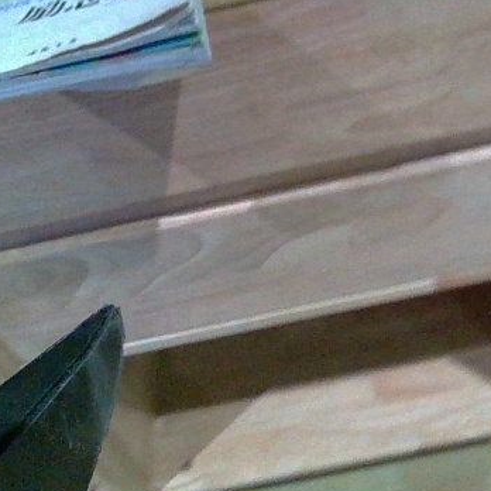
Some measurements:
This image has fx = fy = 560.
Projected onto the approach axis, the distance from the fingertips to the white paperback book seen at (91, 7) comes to 24.1 cm.
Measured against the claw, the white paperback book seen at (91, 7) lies left.
